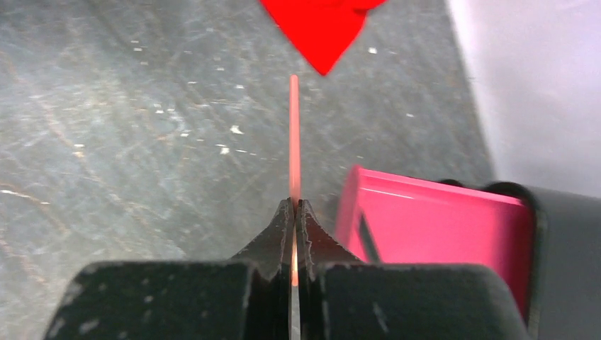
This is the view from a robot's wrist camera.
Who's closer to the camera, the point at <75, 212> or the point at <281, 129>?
point at <75, 212>
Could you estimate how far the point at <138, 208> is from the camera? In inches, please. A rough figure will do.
11
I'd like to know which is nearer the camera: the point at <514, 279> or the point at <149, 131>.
point at <514, 279>
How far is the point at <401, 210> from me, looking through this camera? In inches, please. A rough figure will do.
10
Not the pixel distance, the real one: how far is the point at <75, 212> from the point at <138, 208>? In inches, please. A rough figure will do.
2
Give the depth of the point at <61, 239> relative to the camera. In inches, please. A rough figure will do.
11
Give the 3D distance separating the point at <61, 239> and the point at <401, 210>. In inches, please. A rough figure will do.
12
